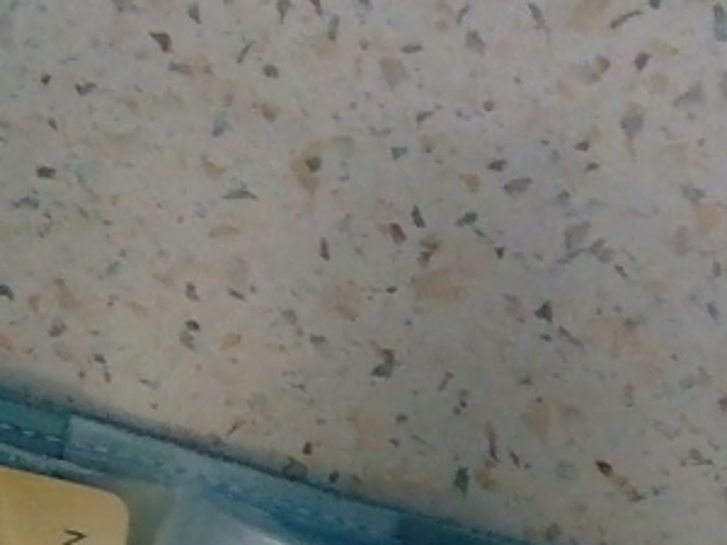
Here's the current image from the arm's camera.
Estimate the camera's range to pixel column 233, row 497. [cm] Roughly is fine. Looks like 12 cm.
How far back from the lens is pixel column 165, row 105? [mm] Somewhere near 116 mm.
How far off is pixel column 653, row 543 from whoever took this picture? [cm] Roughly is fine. 11 cm.
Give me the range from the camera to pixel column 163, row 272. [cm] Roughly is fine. Roughly 12 cm.
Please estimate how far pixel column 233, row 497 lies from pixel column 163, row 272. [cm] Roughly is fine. Approximately 3 cm.
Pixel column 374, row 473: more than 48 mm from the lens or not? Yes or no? yes
